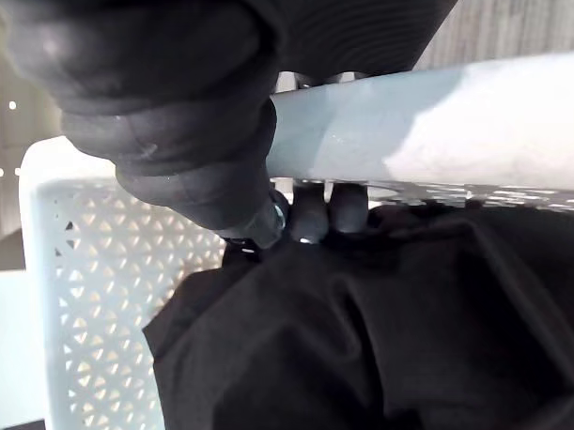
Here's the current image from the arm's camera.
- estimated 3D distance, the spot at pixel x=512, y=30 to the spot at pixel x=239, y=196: 28 in
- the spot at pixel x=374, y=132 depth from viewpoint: 3 in
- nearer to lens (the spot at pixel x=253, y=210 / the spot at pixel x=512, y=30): the spot at pixel x=253, y=210
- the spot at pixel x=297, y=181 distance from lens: 5 in
